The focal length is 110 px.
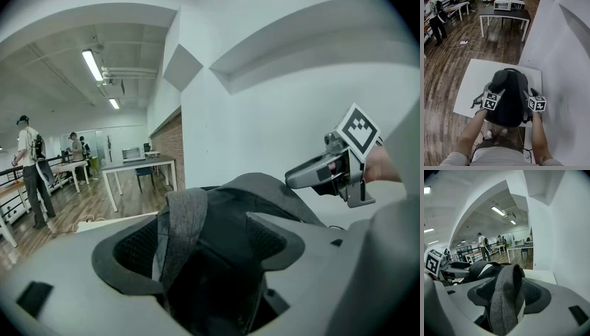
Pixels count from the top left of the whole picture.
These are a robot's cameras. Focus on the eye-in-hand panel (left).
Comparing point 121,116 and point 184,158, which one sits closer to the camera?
point 184,158

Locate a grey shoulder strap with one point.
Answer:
[181,225]

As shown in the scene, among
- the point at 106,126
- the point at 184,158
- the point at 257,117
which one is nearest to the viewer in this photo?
the point at 257,117

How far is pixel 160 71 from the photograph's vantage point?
173.2cm

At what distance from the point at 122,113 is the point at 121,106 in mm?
408

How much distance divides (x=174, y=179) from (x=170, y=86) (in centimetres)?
160.4

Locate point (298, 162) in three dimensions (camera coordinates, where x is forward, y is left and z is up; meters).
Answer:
(0.414, -0.389, 0.018)

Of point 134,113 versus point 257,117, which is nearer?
point 257,117

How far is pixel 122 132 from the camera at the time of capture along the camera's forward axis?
4.421 metres

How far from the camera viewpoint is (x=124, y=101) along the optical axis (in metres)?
3.726

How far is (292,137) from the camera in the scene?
41.2 cm

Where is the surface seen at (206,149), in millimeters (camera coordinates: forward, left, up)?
(628, 18, 109)

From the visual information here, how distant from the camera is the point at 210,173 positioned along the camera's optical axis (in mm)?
668

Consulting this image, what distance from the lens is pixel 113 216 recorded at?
57.47 inches

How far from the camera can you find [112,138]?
4197 mm

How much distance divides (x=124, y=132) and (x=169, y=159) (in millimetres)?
4636

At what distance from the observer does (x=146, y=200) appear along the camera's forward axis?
2.027 meters

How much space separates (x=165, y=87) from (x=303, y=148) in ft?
6.506
